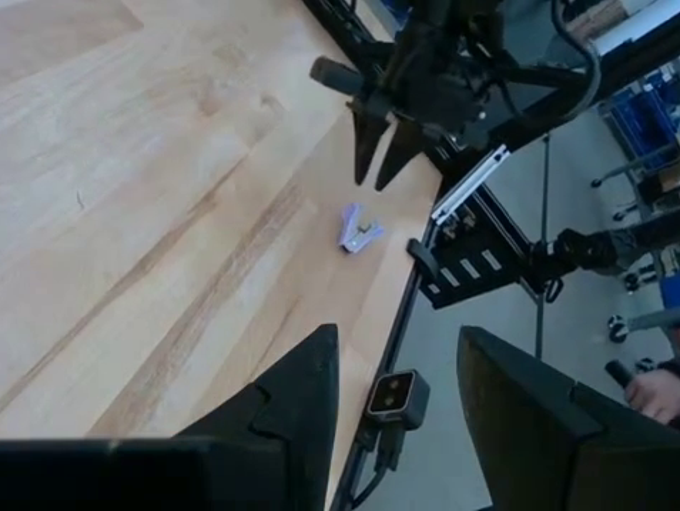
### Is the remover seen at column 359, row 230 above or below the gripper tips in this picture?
Above

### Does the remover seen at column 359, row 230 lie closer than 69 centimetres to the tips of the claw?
Yes

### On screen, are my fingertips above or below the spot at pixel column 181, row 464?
Above

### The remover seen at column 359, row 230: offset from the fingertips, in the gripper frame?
0.4 centimetres to the left, 9.2 centimetres down, 40.2 centimetres forward

